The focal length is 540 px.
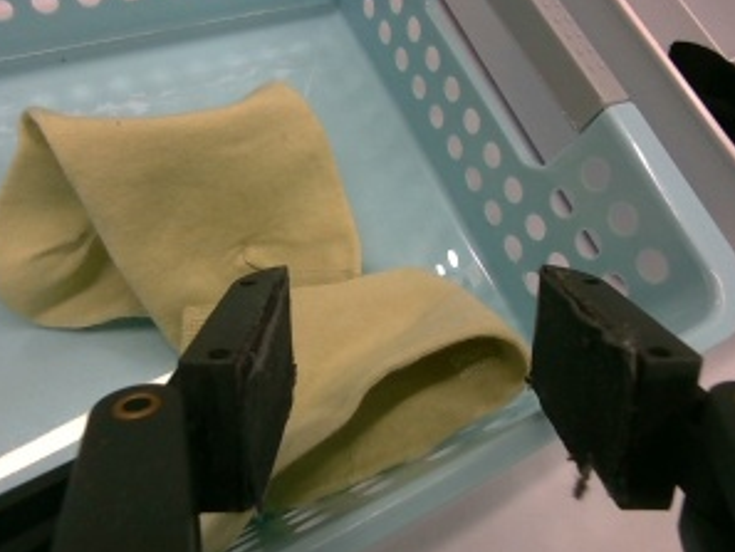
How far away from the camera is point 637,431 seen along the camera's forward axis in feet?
0.231

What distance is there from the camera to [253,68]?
225 mm

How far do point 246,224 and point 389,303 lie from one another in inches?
2.18

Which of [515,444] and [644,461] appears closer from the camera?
[644,461]

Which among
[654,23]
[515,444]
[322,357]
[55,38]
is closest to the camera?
[515,444]

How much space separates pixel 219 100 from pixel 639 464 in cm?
19.8

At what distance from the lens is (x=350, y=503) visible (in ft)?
0.359

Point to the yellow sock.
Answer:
(221, 219)

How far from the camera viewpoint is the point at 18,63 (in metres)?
0.202

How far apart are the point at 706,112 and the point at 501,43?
0.066 metres

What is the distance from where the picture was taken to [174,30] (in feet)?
0.728

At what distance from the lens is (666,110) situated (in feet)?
0.545

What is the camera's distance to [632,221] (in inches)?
5.79

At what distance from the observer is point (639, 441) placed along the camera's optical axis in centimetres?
7.1

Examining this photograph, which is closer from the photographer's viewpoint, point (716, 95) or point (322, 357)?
point (322, 357)

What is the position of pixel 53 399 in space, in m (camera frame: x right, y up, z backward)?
(-0.096, -0.038, -0.165)

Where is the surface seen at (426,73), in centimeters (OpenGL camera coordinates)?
(2.3, 7.8, -20.5)

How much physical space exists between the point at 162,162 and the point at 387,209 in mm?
90
